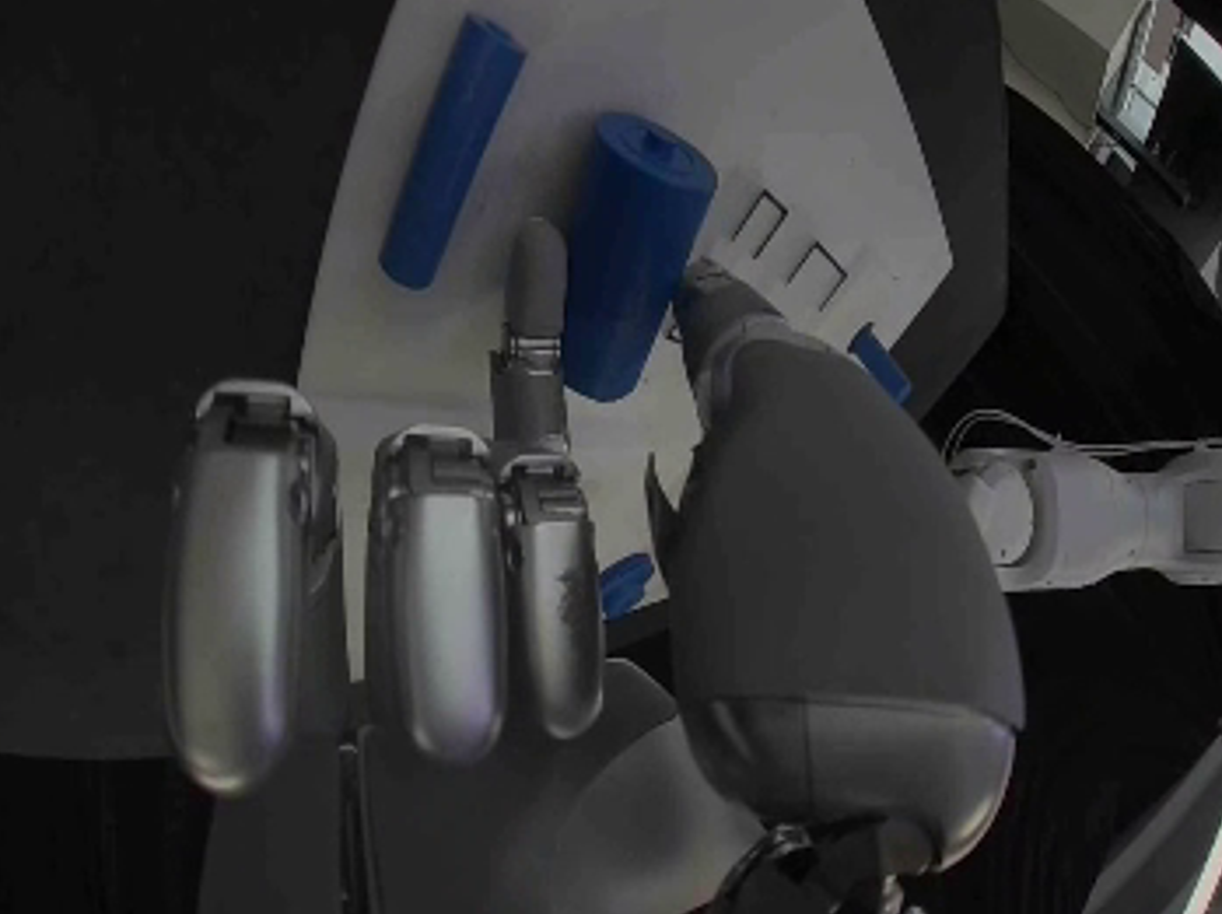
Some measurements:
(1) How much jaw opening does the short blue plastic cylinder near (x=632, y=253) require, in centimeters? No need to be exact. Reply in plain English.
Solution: 3 cm or so.
